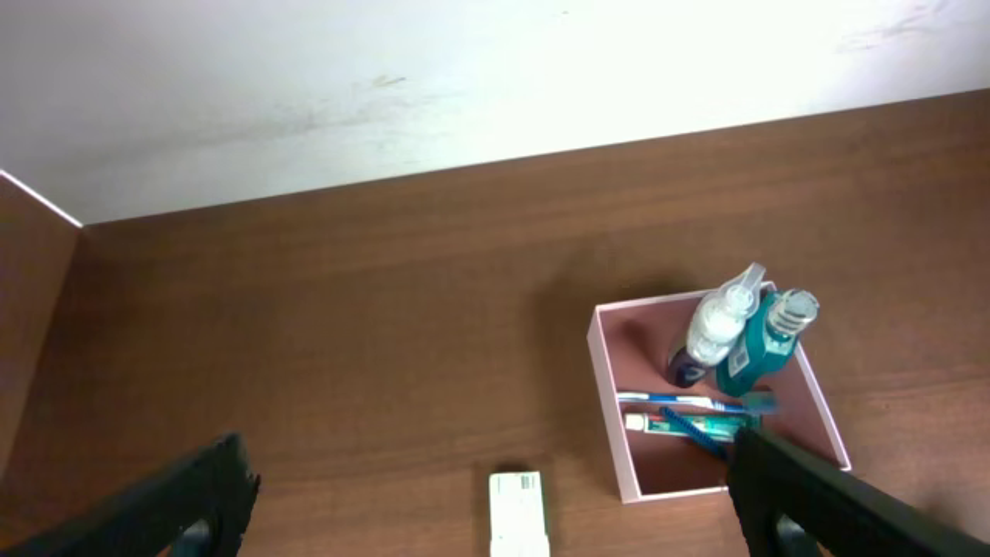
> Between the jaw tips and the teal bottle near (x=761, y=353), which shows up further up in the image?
the teal bottle near (x=761, y=353)
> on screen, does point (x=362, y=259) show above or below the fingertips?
above
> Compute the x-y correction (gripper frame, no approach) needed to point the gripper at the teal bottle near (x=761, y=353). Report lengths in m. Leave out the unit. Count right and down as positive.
0.244, 0.193
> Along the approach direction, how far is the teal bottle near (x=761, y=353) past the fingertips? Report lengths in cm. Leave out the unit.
31.5
